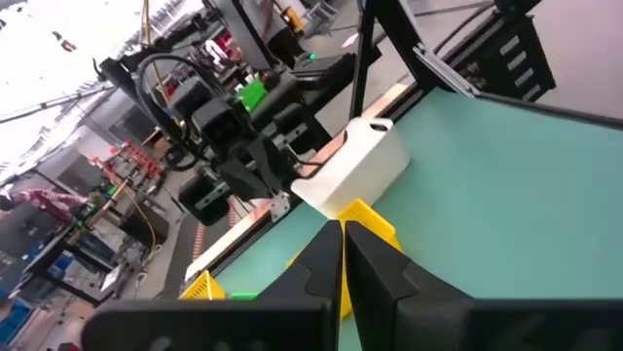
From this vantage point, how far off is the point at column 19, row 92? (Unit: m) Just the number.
3.81
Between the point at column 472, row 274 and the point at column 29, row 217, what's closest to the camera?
point at column 472, row 274
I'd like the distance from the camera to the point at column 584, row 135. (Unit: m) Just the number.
0.37
